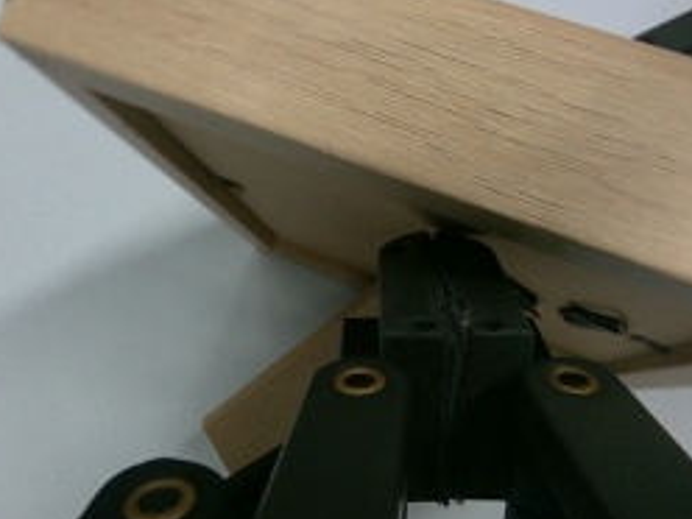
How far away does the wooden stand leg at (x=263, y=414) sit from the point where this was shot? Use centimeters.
15.1 cm

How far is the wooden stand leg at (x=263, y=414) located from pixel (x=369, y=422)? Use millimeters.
93 mm

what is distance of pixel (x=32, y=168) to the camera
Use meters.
0.221 m

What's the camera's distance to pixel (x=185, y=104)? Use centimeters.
9.1 cm

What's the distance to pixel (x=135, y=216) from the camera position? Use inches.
8.3 in

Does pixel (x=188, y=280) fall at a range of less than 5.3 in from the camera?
no

